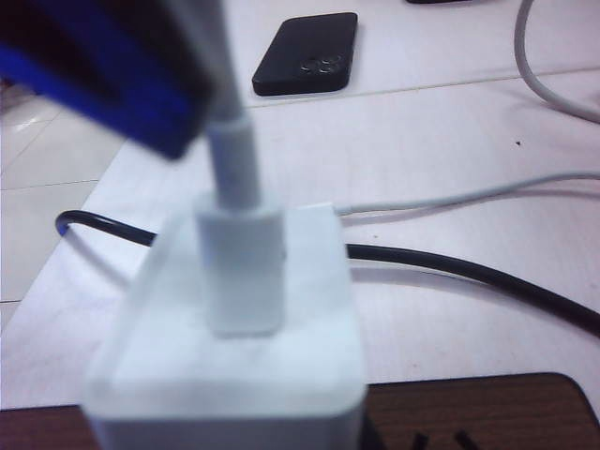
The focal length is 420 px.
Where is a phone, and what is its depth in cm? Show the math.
Pixel: (307, 58)
Edges: (263, 57), (352, 50)
Apparent size = √((352 - 263)² + (57 - 50)²) = 89 px
True size ≈ 8.4 cm
Depth = focal length · true size / apparent size = 420 · 8.4 / 89 = 39.6 cm
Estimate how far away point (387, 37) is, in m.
0.43
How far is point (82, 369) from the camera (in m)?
0.19
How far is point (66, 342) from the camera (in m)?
0.20
